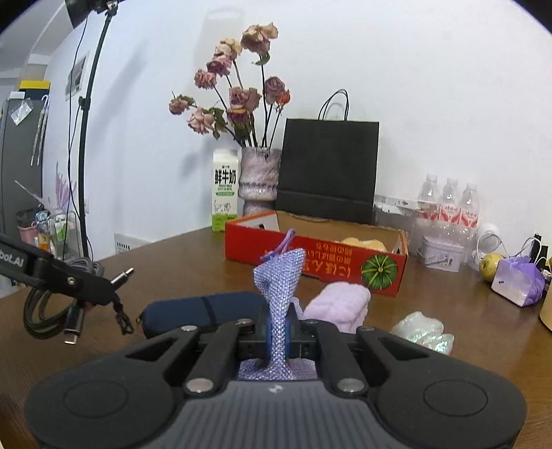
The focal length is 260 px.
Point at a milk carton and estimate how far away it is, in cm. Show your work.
Position in the image: (225, 159)
Edge pixels: (212, 190), (237, 190)
Span in the image = 237 - 212 = 25 px
Actual span ≈ 6.9 cm
Depth = focal length × actual span / span in the image = 260 × 6.9 / 25 = 71.8 cm
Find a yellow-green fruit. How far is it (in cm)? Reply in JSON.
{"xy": [489, 262], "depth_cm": 42.8}
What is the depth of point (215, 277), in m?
0.402
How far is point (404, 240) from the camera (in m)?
0.442
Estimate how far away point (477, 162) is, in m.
0.516
